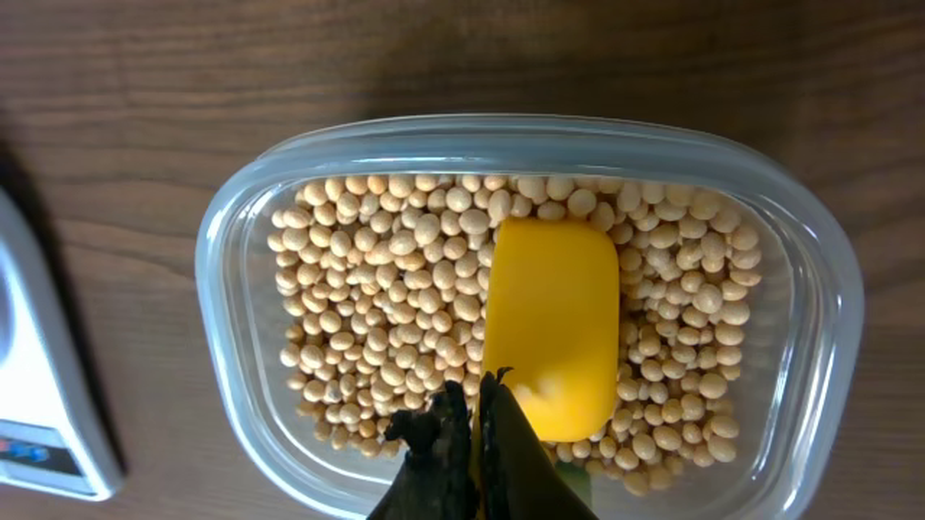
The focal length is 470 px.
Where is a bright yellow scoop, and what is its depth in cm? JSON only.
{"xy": [554, 295], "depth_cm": 11.7}
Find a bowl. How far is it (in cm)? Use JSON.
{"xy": [788, 392], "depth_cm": 11.3}
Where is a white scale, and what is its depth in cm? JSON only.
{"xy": [55, 452], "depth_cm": 25.8}
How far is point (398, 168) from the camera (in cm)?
11.5
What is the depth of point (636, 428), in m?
0.143
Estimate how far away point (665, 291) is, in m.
0.130
